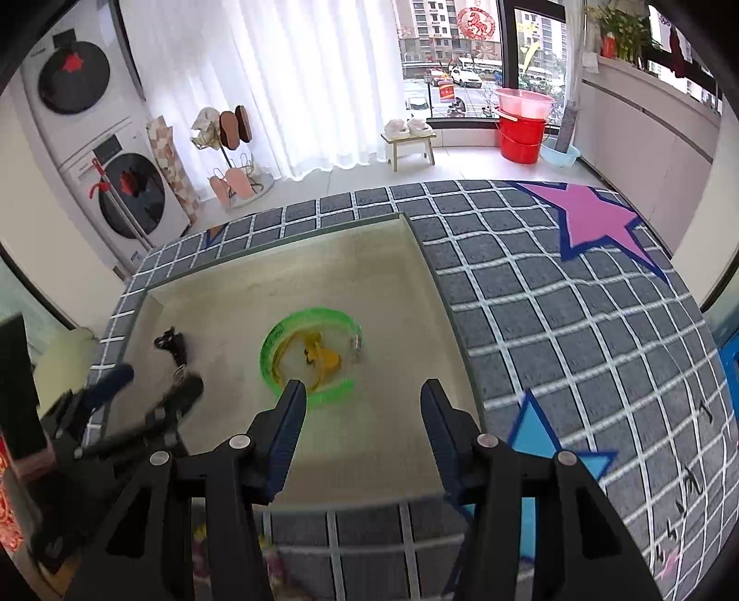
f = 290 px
estimated 3D distance, the surface at (529, 174) to the surface at (390, 442): 173 cm
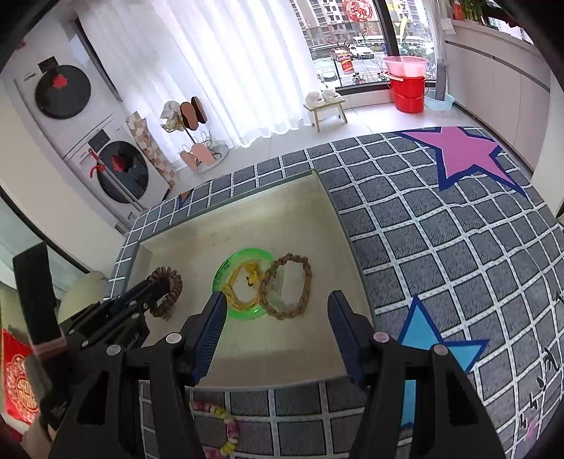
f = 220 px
estimated 3D distance, the surface at (407, 101) to the surface at (311, 350): 182 cm
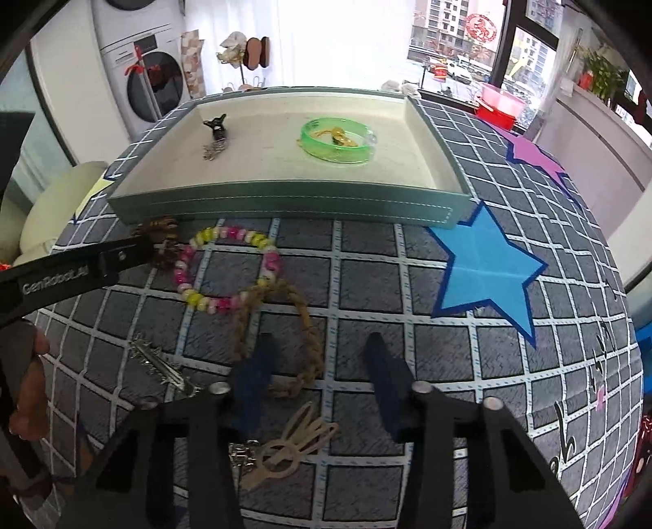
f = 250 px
estimated 3D distance, the surface at (120, 313) to the surface at (384, 243): 19 cm
